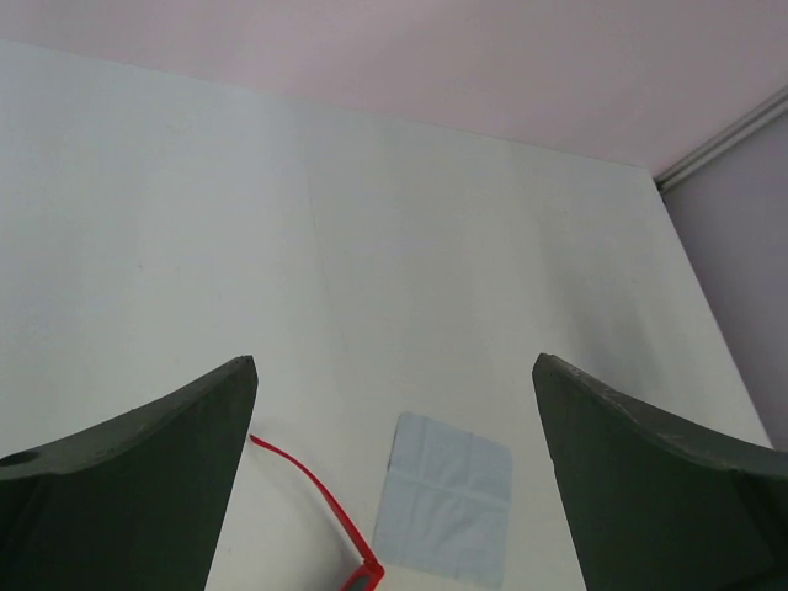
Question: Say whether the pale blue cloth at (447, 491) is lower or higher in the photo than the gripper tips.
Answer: lower

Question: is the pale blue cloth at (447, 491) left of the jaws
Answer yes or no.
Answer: no

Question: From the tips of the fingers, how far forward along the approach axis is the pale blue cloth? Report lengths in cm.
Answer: 7.1cm

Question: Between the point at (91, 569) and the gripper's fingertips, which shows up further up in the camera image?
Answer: the gripper's fingertips

